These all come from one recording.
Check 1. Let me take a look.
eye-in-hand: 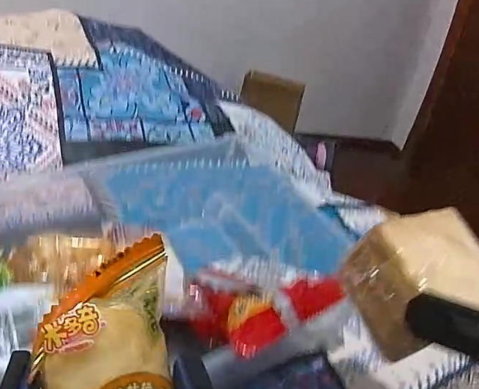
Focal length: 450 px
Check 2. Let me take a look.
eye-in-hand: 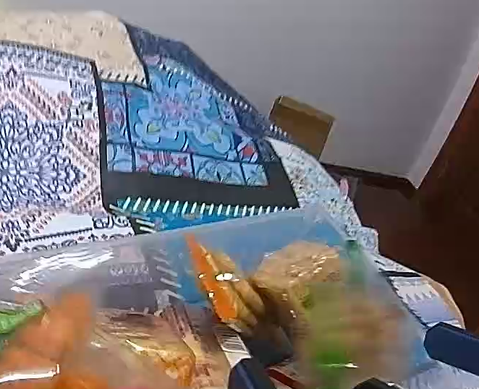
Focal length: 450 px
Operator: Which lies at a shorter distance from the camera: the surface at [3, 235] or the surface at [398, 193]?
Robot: surface at [3, 235]
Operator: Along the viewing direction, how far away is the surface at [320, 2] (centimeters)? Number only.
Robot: 147.2
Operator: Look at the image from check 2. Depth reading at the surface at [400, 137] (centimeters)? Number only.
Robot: 209.0
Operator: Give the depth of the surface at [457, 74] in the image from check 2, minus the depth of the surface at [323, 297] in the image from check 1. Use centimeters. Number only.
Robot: 173.1
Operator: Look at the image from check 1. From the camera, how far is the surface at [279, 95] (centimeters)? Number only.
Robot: 142.0
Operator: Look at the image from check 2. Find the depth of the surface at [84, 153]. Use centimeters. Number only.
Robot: 40.3
